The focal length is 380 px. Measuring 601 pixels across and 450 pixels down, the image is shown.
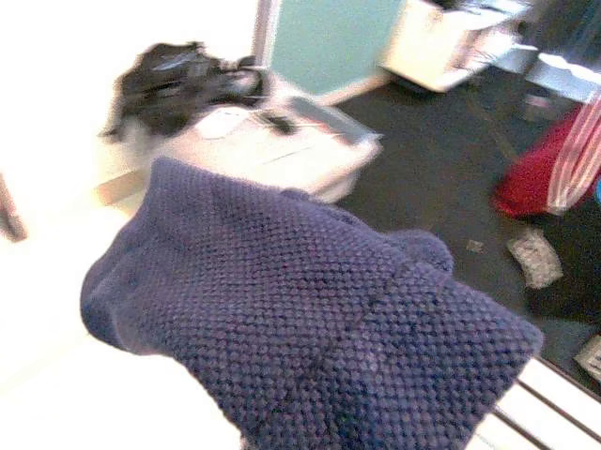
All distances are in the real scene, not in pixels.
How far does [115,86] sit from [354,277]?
102.6 cm

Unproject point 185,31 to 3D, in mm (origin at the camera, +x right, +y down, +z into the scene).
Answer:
(-325, -524, 1031)

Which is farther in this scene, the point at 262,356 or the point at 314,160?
the point at 314,160

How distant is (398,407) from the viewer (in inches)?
2.71

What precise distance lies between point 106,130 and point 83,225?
27.5 centimetres

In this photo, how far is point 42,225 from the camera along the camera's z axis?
1028mm

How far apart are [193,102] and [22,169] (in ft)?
1.45

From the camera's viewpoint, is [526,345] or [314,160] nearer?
[526,345]

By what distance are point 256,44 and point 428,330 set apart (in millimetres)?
1391

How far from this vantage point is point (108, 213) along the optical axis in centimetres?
112.8

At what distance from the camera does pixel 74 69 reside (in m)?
0.86

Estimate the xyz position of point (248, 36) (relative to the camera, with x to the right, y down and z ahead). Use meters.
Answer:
(-0.188, -0.613, 1.239)

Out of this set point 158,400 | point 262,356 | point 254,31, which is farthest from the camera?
point 254,31

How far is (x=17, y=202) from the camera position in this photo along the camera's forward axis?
950mm

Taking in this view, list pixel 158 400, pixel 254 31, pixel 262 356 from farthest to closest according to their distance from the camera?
pixel 254 31, pixel 158 400, pixel 262 356

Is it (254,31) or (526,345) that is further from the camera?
(254,31)

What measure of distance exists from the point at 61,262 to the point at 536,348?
1120 mm

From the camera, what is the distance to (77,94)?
90.2cm

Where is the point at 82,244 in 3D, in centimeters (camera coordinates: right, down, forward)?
(-60.0, 4.7, 102.8)

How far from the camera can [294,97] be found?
3.529ft

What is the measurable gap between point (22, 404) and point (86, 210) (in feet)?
1.76

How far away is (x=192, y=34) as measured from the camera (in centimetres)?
105.5

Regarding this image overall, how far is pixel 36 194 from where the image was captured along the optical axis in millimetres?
974
